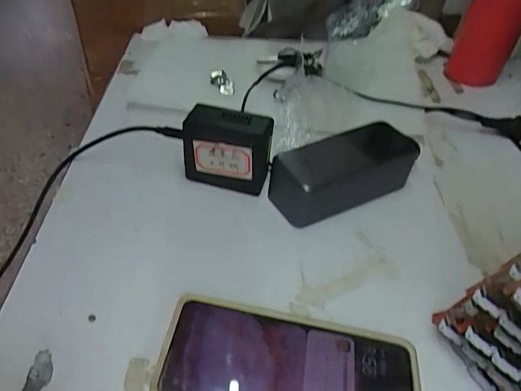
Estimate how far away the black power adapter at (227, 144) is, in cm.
41.0
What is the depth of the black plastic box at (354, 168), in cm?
39.8
